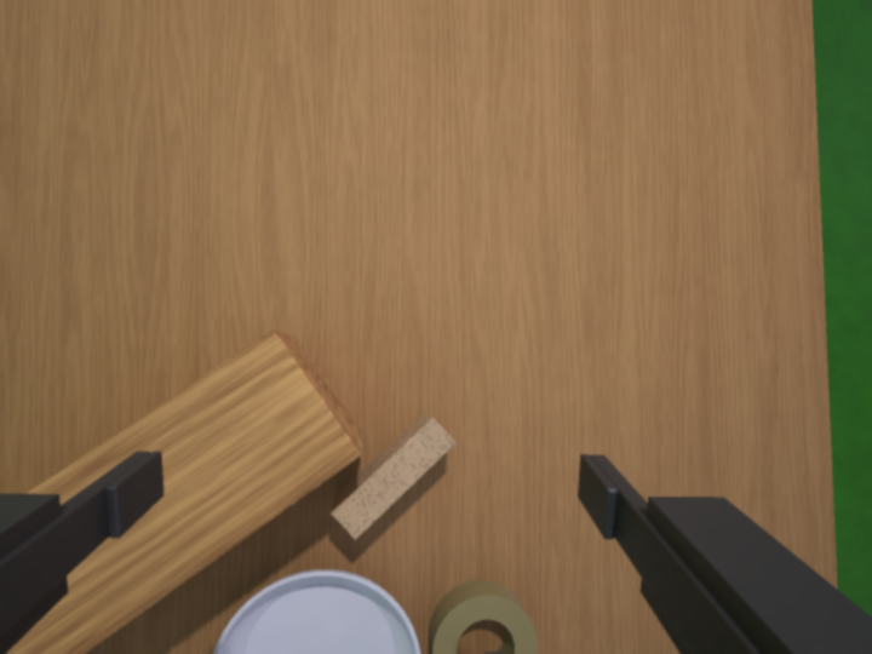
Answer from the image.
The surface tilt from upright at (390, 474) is 90°.
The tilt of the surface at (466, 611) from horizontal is 0°.
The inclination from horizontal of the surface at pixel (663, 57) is 0°.
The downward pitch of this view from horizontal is 82°.
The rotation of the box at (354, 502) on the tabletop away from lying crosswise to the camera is 43°.
